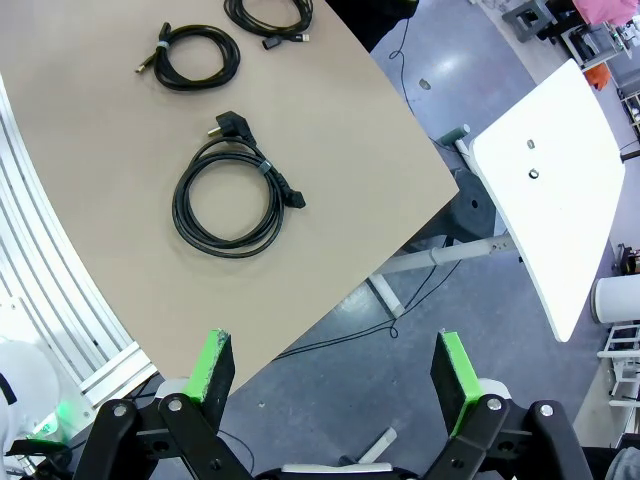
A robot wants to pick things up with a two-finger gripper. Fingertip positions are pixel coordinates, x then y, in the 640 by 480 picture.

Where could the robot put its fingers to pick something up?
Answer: [[177, 169], [203, 183]]

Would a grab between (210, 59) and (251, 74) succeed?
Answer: Yes

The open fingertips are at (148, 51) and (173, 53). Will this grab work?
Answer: Yes

